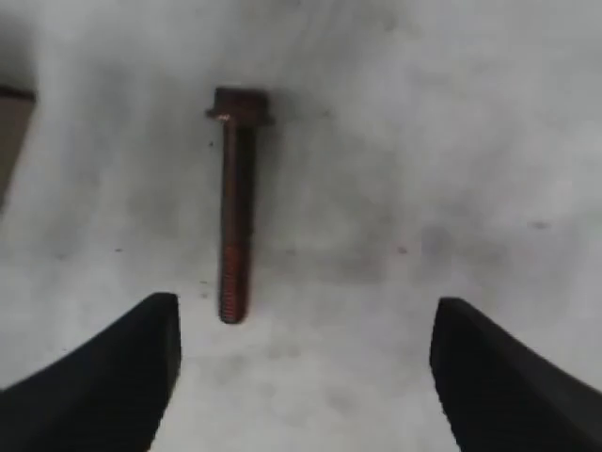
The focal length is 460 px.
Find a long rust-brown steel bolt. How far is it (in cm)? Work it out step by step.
Location: (235, 207)
Edges: (238, 88), (249, 282)
Apparent size = √((249 − 238)² + (282 − 88)²) = 194 px
True size ≈ 6.3 cm
Depth = focal length × true size ÷ apparent size = 460 × 6.3 ÷ 194 = 14.9 cm
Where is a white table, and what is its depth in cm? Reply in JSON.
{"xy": [451, 141], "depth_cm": 15.1}
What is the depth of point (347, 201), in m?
0.154
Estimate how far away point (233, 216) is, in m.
0.146
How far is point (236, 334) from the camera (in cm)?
16.1
